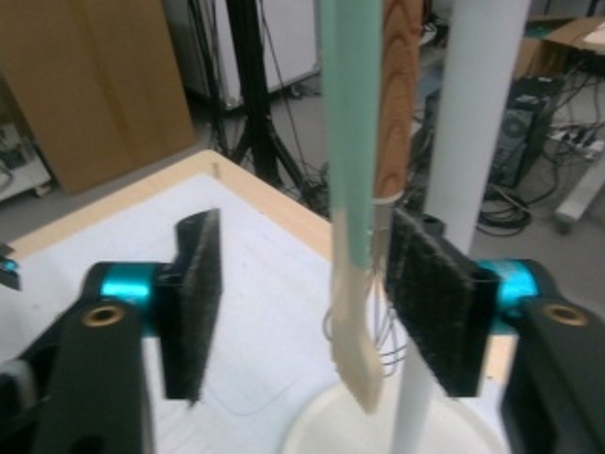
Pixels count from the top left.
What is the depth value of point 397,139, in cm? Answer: 17.7
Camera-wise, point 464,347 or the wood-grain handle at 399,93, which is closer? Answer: point 464,347
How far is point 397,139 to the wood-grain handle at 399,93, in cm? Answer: 2.0
